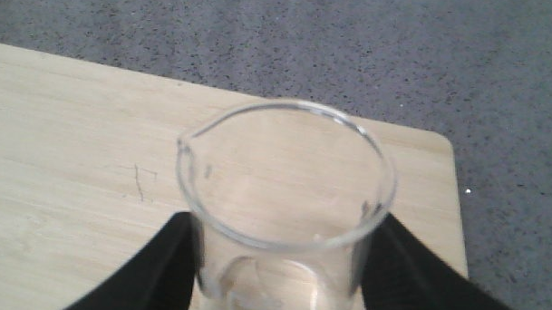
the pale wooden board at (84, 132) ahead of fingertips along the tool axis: 8 cm
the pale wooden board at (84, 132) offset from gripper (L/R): left: 8 cm
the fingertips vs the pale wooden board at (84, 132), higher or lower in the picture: lower
